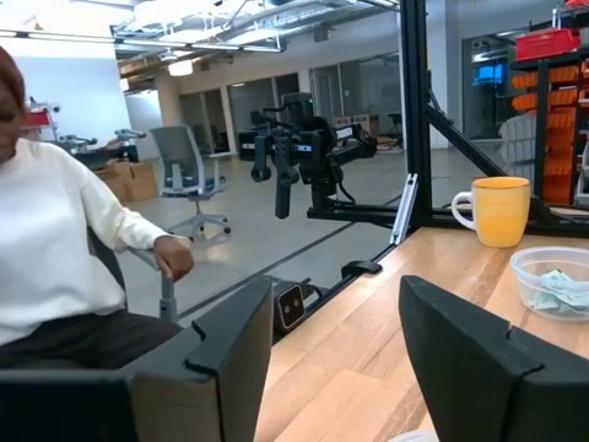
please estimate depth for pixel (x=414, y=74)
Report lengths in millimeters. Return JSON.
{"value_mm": 703}
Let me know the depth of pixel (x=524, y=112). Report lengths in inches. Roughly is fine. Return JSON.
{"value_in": 92}
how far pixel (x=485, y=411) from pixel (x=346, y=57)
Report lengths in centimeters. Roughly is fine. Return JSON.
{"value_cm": 555}
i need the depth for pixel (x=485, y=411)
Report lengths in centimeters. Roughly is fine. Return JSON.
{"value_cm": 7}
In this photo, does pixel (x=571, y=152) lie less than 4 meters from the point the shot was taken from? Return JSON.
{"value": true}
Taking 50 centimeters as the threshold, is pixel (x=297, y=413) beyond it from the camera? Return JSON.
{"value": false}
